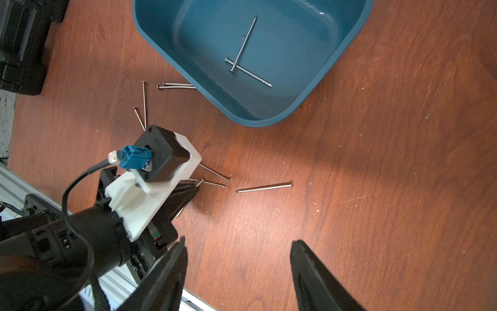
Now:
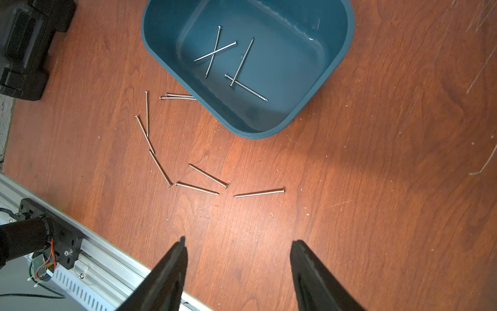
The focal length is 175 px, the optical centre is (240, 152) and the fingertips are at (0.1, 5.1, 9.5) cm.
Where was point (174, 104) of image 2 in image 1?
[172, 94]
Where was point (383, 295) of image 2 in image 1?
[404, 300]
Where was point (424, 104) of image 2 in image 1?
[457, 83]
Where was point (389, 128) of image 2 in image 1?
[413, 113]
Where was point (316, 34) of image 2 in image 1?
[328, 7]
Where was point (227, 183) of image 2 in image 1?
[229, 177]
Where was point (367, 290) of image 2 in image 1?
[386, 294]
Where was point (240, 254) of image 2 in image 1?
[244, 252]
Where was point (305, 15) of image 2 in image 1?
out of view
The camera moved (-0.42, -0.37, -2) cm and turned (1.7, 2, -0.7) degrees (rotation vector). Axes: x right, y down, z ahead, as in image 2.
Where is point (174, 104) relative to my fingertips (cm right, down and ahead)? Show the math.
Match in image 1: (172, 94)
Lens distortion: small
Corrected for the turn = (172, 94) rotated by (-1.7, -2, 0.7) degrees = (166, 98)
Parallax in x = 166 - 174 = -8 px, too small to triangulate
Depth by eye ~ 28.9 cm
Right of the camera ~ -10.9 cm
Down from the camera ~ -7.4 cm
Offset = (right, down, depth) - fingertips = (-10.9, -7.4, 28.9) - (0.1, 5.1, 9.5) = (-11.0, -12.5, 19.4) cm
Is that point where the fingertips would close? no
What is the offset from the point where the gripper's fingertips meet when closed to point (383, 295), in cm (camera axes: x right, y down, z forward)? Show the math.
Match in image 1: (404, 300)
Lens distortion: small
Corrected for the turn = (404, 300) rotated by (-1.7, -2, 0.7) degrees = (395, 306)
Parallax in x = 395 - 383 = 12 px
Pixels from centre = 395 - 240 = 155 px
Depth = (focal length * move right - pixels from centre * move ahead) / parallax = (175 * (-0.42) - 155 * (-2)) / 12 = (-73.5 - (-310)) / 12 = 236.5 / 12 = 19.7 cm
Right of the camera ~ 16.2 cm
Down from the camera ~ 15.0 cm
Offset = (right, down, depth) - fingertips = (16.2, 15.0, 19.7) - (0.1, 5.1, 9.5) = (16.1, 9.9, 10.2) cm
Is that point where the fingertips would close? no
